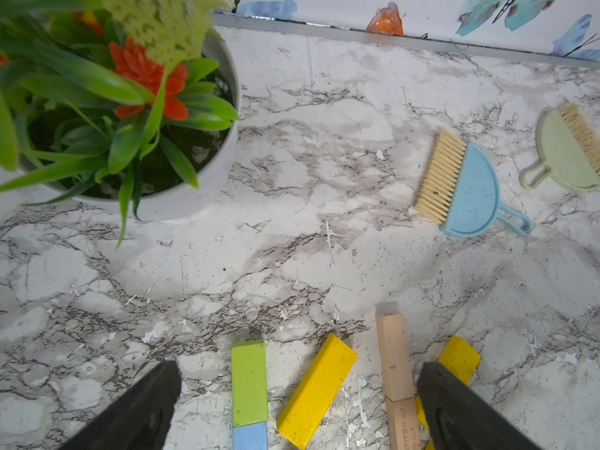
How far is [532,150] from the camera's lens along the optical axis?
36.2 centimetres

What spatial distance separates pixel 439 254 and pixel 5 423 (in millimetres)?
424

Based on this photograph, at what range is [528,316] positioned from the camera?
31.2 centimetres

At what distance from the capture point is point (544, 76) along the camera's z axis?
0.394 m

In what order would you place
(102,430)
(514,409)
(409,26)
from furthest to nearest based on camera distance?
(409,26)
(514,409)
(102,430)

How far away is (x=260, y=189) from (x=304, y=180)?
49mm

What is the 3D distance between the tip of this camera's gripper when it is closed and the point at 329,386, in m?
0.165

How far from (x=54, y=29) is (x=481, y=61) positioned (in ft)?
1.567

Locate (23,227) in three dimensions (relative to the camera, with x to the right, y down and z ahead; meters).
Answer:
(-0.239, 0.002, 0.214)

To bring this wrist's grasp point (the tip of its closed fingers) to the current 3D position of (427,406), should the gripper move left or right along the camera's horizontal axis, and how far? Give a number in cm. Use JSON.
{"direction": "right", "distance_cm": 4.5}

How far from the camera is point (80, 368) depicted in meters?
0.205

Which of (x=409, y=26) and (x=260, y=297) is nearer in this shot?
(x=260, y=297)

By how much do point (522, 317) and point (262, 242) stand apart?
12.90 inches

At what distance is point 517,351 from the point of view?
0.300 m

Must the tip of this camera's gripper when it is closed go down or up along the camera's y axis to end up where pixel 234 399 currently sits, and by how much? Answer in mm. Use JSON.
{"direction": "down", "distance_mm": 89}

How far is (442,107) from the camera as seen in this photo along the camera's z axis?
13.42 inches

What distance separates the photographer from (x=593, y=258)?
0.352 metres

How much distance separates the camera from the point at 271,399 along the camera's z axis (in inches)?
9.20

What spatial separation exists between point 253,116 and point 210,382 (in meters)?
0.253

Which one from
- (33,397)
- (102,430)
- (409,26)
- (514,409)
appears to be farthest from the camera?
(409,26)

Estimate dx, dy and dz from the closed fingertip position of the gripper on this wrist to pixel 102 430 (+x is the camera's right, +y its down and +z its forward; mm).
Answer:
(-48, -4, -33)

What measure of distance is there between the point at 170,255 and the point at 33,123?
0.149m

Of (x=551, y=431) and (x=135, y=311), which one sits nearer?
(x=135, y=311)

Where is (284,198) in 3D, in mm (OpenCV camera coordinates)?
(-17, -26, 270)

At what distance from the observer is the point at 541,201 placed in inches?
13.76

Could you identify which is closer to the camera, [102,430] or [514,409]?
[102,430]

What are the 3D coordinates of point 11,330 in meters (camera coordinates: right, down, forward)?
(-0.235, 0.080, 0.200)
